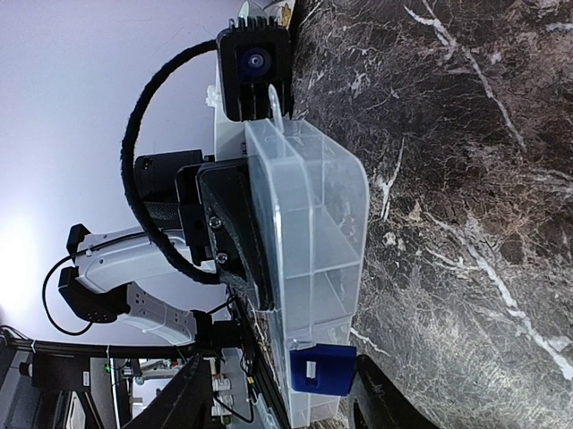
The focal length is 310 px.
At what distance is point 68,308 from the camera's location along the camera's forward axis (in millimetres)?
702

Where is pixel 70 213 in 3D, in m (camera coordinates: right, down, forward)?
(-0.515, -0.005, 0.642)

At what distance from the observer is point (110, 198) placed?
2.194ft

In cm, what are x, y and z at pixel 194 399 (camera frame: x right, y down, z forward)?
(-2.5, 5.5, 7.7)

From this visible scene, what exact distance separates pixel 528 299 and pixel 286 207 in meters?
0.152

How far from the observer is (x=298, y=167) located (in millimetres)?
68

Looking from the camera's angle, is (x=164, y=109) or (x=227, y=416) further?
(x=227, y=416)

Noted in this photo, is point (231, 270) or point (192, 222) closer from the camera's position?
point (231, 270)

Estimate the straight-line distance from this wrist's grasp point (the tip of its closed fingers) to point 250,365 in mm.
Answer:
556

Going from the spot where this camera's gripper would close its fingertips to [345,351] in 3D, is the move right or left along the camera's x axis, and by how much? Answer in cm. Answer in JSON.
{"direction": "right", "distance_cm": 1.9}

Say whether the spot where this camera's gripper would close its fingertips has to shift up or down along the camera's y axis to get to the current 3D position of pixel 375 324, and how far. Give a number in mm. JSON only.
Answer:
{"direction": "down", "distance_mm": 44}

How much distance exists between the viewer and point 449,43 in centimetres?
17.3

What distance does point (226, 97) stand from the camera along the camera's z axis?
0.145 m

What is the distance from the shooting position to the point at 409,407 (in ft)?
0.197

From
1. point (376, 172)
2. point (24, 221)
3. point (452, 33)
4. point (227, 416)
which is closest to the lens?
point (452, 33)

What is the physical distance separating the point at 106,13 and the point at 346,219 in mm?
761

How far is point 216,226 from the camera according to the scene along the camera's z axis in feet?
0.520

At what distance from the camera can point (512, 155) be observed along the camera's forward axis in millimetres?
137

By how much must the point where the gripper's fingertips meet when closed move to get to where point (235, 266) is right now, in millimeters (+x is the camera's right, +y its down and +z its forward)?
(-22, -26, 59)

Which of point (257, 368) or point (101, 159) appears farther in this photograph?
point (101, 159)

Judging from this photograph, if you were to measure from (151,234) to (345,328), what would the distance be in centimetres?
9.8

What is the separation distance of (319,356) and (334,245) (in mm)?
36

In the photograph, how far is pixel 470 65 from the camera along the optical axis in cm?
15.9

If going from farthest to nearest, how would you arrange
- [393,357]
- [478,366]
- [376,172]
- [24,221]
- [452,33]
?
[24,221] > [376,172] > [393,357] > [452,33] > [478,366]

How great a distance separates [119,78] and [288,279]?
70.7cm

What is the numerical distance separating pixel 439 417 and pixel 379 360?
8.0 centimetres

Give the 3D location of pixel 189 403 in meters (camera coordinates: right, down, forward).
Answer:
(-0.025, 0.053, 0.072)
